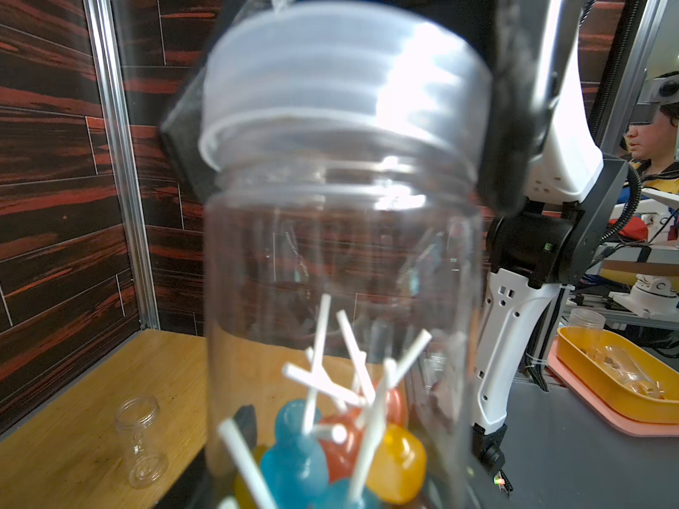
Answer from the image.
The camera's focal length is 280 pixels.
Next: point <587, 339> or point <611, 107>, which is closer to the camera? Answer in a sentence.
I'd say point <611, 107>.
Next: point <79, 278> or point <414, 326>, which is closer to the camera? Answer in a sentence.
I'd say point <414, 326>.
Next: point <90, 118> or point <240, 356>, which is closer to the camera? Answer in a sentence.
I'd say point <240, 356>.
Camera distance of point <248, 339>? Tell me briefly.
Roughly 60 millimeters from the viewpoint.
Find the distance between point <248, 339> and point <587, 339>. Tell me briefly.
909 millimeters
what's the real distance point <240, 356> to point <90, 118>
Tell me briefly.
Close to 803 millimeters.
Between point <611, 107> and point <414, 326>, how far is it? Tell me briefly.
Around 730 millimeters, point to point.
